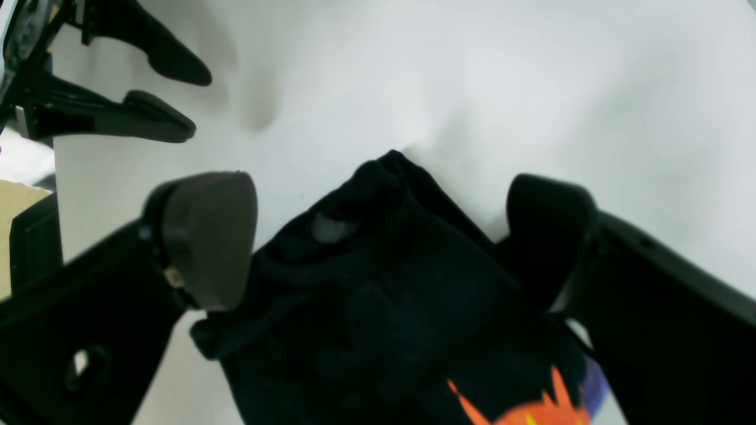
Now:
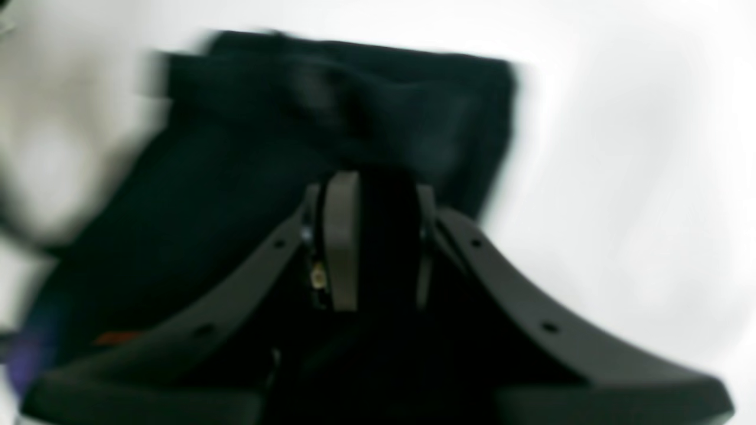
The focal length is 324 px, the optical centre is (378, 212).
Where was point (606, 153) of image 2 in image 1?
out of view
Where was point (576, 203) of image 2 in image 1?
out of view
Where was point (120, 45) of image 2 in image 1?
[274, 149]
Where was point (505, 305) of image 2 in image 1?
on the gripper
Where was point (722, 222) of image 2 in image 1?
out of view
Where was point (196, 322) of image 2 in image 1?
on the gripper
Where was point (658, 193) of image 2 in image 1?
out of view
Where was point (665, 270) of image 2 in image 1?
out of view
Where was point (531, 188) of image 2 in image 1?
out of view
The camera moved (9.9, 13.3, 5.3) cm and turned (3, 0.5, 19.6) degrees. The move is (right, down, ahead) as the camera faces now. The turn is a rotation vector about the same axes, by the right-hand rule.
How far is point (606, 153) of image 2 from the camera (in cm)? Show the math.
In image 1: out of view, so can't triangulate
Estimated depth ≈ 15.2 cm
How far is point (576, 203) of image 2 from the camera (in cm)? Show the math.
In image 1: out of view, so can't triangulate
Estimated depth ≈ 15.1 cm
